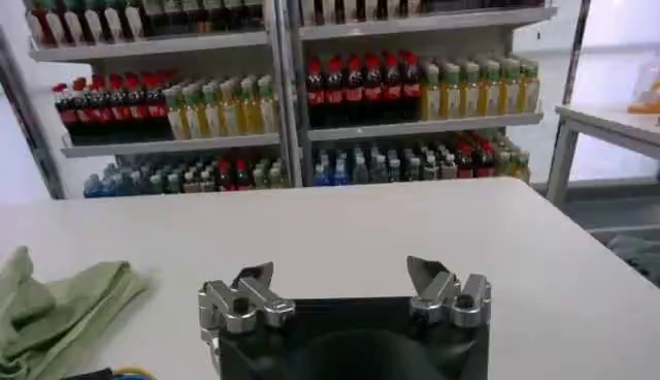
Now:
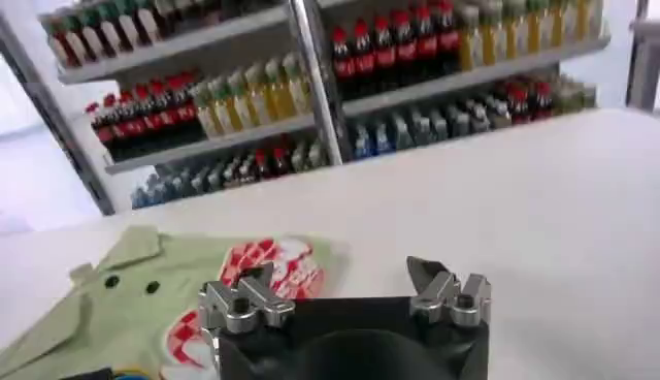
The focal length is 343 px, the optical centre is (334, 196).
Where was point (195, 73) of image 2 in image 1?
[172, 75]
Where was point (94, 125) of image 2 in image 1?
[58, 105]
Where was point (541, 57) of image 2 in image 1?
[487, 121]
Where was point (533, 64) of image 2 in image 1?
[480, 125]
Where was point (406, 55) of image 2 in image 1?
[372, 95]
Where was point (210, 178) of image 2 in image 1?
[170, 177]
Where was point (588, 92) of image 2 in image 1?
[522, 157]
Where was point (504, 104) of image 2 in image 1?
[452, 155]
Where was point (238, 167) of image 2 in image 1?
[200, 171]
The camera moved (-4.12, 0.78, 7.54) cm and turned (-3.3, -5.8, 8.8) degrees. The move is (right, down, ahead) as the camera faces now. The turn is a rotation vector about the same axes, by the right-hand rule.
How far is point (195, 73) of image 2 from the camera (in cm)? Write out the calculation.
In image 1: (172, 75)
Lens distortion: small
With the camera's turn undone = (172, 75) rotated by (3.3, 5.8, -8.8) degrees = (192, 81)
Shift in y = 81 - 73 = 8 px, too small to triangulate
Estimated depth ~ 138.4 cm
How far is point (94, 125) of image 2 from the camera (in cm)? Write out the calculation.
In image 1: (58, 105)
Lens distortion: small
With the camera's turn undone = (58, 105) rotated by (3.3, 5.8, -8.8) degrees = (97, 130)
Shift in y = 130 - 125 = 5 px, too small to triangulate
Estimated depth ~ 130.5 cm
